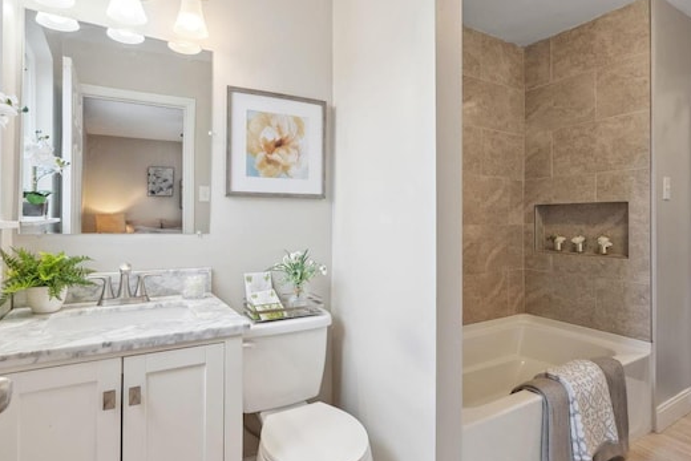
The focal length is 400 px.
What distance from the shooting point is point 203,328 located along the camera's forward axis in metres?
1.28

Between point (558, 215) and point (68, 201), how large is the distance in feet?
9.57

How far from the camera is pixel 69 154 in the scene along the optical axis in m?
1.59

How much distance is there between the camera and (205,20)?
1.80 metres

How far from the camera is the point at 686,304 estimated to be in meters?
2.50

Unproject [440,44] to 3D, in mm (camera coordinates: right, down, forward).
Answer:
(333, -650, 1382)

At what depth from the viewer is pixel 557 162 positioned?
9.04 feet

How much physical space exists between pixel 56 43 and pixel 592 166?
2.90 m

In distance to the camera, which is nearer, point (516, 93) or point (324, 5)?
point (324, 5)

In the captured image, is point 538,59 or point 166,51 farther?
point 538,59

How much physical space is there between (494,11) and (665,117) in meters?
1.20

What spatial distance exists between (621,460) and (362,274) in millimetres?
1651

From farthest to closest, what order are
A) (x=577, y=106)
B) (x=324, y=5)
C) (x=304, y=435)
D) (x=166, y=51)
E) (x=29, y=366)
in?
(x=577, y=106) → (x=324, y=5) → (x=166, y=51) → (x=304, y=435) → (x=29, y=366)

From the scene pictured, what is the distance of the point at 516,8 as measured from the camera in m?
2.42

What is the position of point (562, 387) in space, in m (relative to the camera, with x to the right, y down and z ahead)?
(0.97, 0.70, 1.79)

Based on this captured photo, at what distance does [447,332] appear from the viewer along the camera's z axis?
142 cm

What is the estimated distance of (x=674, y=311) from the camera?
242 centimetres

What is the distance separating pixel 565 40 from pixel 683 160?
1.08 m

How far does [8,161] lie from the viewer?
1432mm

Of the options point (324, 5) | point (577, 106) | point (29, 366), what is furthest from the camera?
point (577, 106)

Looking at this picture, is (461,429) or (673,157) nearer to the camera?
(461,429)

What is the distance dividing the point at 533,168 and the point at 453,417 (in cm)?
210

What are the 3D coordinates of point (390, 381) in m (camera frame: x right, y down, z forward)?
(0.18, 0.61, 1.65)
